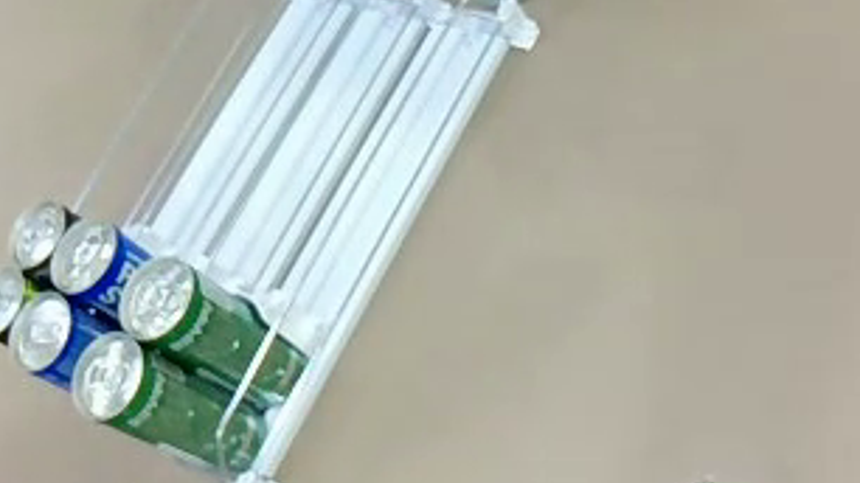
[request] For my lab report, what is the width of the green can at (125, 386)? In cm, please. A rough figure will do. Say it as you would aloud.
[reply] four centimetres
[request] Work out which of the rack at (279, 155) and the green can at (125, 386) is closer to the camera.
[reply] the green can
